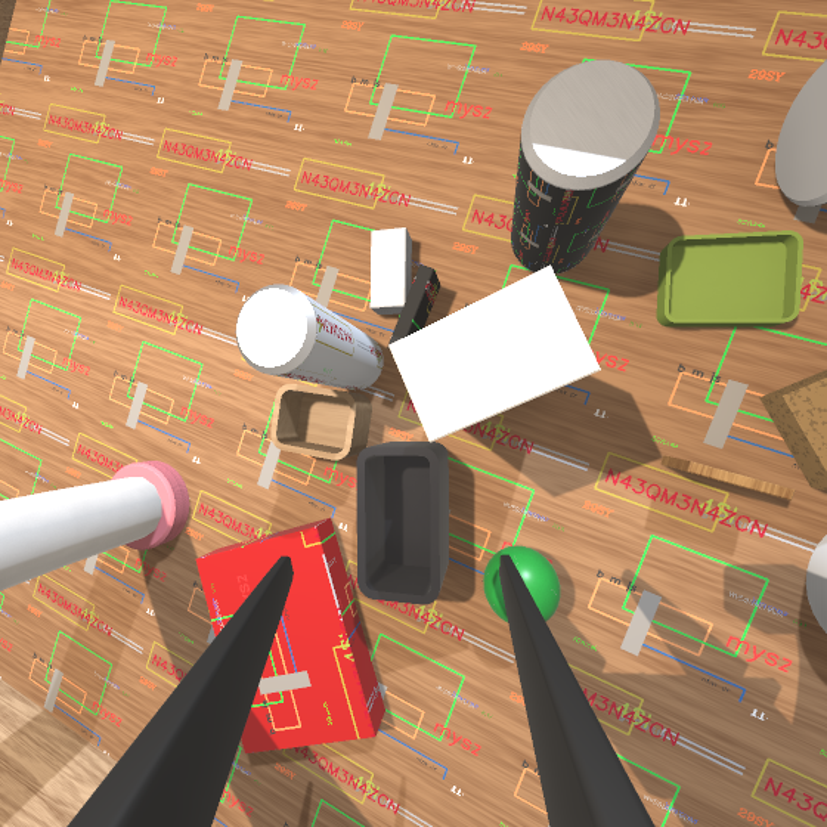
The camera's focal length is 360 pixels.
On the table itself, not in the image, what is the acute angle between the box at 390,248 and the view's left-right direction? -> 89°
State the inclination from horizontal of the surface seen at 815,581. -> 90°
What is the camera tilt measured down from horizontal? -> 77°
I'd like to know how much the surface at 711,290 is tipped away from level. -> 0°
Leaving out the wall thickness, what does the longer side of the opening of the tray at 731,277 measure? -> 78 millimetres
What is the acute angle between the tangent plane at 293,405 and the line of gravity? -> 1°
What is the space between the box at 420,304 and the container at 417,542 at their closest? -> 74 millimetres
